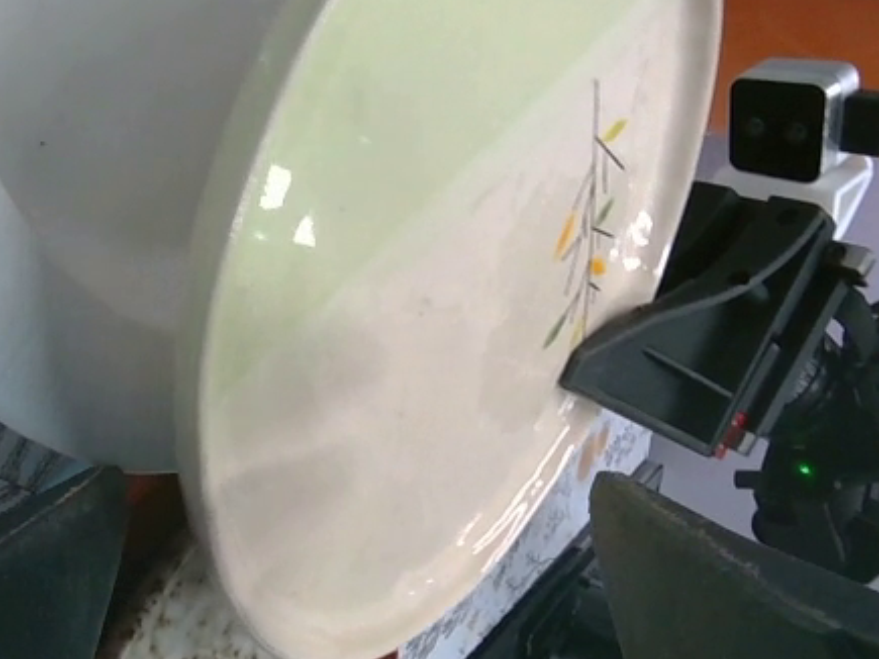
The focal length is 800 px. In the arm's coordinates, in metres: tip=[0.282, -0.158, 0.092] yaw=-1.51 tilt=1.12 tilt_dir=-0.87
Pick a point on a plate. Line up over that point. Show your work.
Plate: at (453, 170)
Where the gripper would land: (297, 471)
Gap right in the picture: about 0.034 m
Gap up in the picture: about 0.056 m
Picture right, in the arm's axes = (cos(yaw), sin(yaw)) = (cos(-1.51), sin(-1.51)) = (0.061, -0.998)
Picture up, in the arm's axes = (-sin(yaw), cos(yaw)) = (0.998, 0.061)
Move = gap right * picture right + gap up * picture up = 0.034 * (0.061, -0.998) + 0.056 * (0.998, 0.061) = (0.058, -0.031) m
New position = tip + move = (0.282, -0.158) + (0.058, -0.031) = (0.340, -0.189) m
Length of the move = sqrt(0.058^2 + (-0.031)^2) = 0.066 m
Lined up already (within 0.02 m)? 0.066 >= 0.02, so no
